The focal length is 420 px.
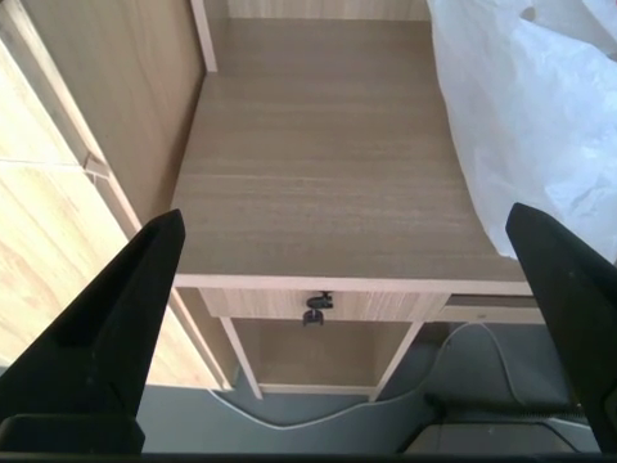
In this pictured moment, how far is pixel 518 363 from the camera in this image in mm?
1076

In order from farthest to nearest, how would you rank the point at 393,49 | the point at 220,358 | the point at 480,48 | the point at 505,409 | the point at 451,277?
the point at 505,409
the point at 220,358
the point at 393,49
the point at 451,277
the point at 480,48

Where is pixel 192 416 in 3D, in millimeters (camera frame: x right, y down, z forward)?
(-275, 436, 990)

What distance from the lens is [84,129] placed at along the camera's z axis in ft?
1.122

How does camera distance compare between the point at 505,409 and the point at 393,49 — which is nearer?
the point at 393,49

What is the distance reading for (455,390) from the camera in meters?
1.036

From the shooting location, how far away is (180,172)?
1.626 ft

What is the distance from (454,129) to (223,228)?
0.287m

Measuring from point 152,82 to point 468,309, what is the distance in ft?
1.481

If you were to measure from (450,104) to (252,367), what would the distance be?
1.957ft

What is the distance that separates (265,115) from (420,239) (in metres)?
0.258

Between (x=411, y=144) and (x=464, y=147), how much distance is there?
0.076m

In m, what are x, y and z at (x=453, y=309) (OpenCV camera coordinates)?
(0.177, 0.097, 0.526)

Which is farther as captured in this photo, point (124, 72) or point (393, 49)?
point (393, 49)

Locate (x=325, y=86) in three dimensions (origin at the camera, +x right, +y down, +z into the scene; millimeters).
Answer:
(23, -198, 592)

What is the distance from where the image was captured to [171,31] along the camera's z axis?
0.493m

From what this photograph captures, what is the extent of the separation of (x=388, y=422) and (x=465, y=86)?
816 mm

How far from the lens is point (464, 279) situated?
0.424 m

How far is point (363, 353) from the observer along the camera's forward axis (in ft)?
3.225

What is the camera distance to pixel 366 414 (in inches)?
39.36

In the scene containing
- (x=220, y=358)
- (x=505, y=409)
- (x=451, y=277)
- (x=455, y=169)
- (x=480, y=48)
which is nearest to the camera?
(x=480, y=48)

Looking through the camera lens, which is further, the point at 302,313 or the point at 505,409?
the point at 505,409

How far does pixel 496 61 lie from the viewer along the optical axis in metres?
0.353
